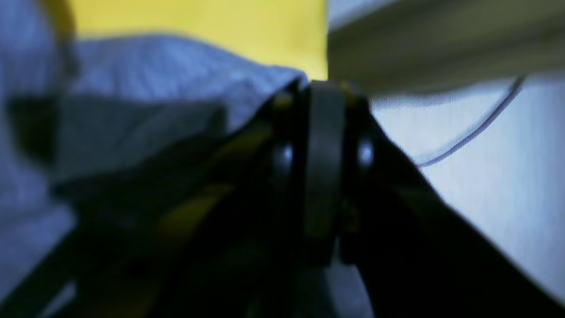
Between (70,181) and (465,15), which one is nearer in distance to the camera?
(70,181)

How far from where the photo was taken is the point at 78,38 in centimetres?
16.3

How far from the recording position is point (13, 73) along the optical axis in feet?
0.504

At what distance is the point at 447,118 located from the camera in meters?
1.170

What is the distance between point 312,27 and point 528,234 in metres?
1.377

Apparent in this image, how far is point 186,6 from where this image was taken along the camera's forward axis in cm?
18.4

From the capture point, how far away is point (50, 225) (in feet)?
0.502

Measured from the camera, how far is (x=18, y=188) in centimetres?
15.2

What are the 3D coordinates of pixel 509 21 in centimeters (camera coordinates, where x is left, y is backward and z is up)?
(-11.9, -21.3, 7.1)

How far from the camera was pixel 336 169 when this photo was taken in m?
0.098

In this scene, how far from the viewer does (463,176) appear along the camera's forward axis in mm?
1199

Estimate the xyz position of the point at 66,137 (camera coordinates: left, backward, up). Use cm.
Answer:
(7.5, -15.6, 0.8)

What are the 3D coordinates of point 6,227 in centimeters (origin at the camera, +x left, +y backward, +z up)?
(9.2, -15.2, -2.3)

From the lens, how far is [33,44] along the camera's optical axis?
15.6 centimetres

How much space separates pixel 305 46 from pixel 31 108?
0.389 ft

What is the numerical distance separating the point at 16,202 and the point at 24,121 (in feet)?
0.091

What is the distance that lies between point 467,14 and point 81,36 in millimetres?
195

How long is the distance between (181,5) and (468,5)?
156 mm

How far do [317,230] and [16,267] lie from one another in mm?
111

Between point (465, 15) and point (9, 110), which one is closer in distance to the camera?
point (9, 110)
